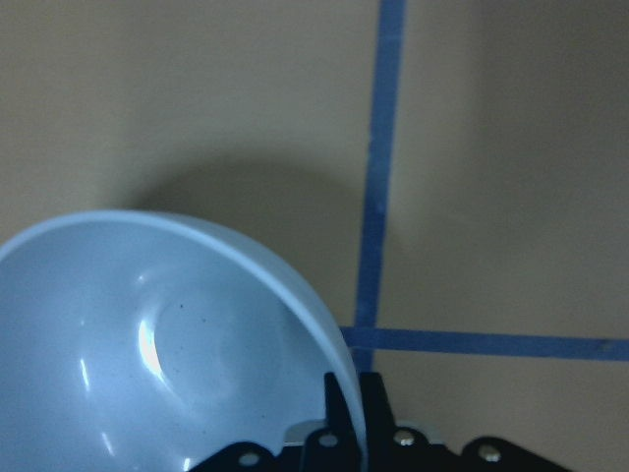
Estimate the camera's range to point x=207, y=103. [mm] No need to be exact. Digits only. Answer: 180
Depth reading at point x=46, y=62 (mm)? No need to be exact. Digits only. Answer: 181
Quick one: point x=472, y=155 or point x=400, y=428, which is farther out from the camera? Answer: point x=472, y=155
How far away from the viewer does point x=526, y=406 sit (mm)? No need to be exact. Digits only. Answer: 199
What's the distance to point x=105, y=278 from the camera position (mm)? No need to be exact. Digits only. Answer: 170
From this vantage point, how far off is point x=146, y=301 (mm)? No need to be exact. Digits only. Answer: 181
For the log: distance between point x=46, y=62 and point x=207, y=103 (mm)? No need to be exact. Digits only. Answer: 67
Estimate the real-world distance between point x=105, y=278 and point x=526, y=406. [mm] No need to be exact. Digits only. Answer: 183
